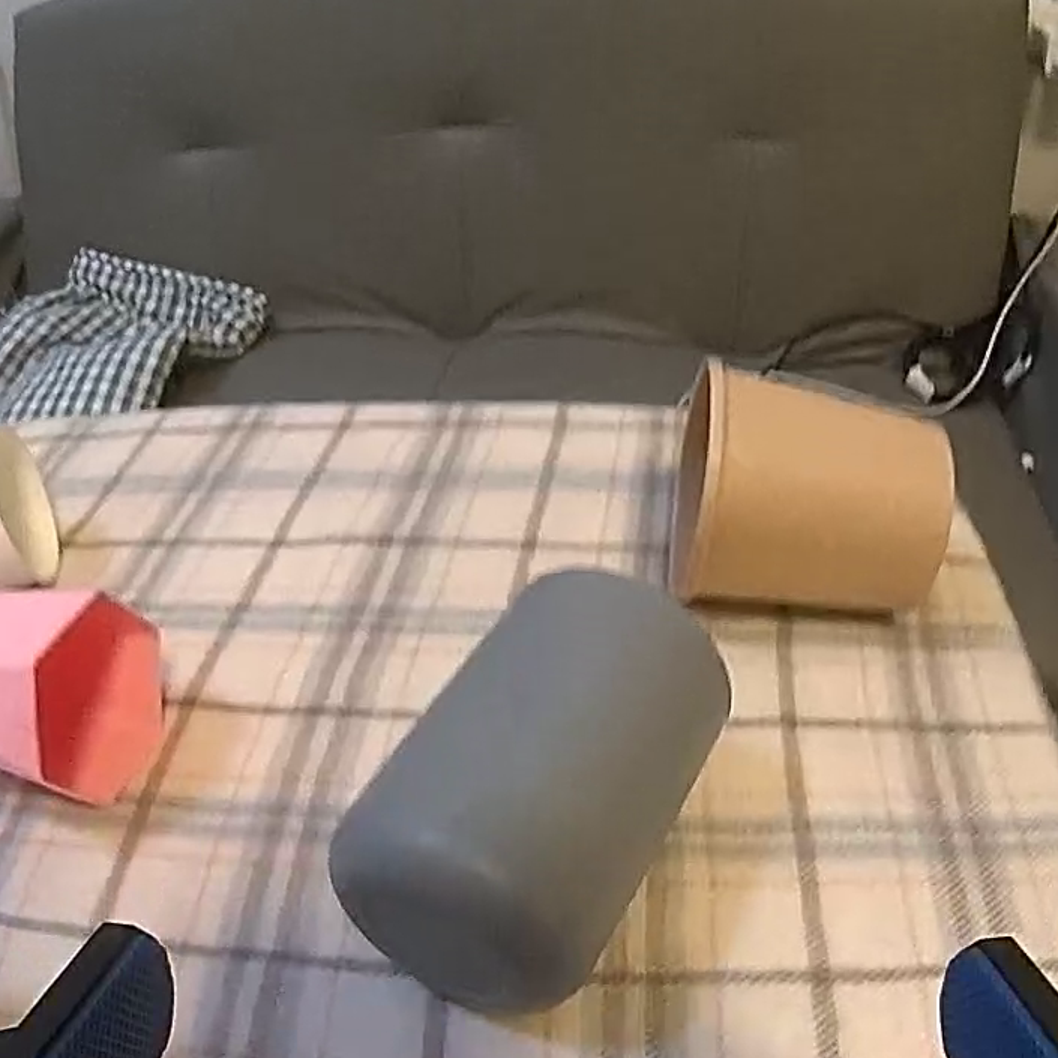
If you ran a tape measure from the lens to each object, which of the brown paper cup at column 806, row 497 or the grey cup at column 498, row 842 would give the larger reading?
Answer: the brown paper cup
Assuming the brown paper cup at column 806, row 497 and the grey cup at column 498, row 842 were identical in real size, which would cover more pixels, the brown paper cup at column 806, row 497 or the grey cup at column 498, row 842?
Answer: the grey cup
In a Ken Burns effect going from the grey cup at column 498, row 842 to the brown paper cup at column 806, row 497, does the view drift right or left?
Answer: right
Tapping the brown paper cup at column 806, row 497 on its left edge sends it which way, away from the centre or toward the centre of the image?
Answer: away from the centre
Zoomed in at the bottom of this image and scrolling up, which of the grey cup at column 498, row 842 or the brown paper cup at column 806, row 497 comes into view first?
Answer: the grey cup
